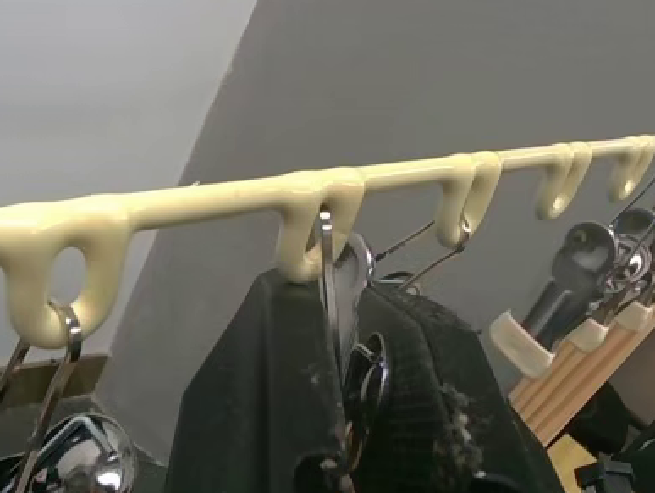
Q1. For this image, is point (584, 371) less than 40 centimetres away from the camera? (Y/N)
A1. N

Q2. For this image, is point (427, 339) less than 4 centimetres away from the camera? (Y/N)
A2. N

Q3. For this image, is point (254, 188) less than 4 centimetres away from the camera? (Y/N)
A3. N

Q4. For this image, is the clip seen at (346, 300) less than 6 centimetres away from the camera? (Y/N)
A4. N

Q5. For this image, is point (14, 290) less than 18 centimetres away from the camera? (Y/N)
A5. Y

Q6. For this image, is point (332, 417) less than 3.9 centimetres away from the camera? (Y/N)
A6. N

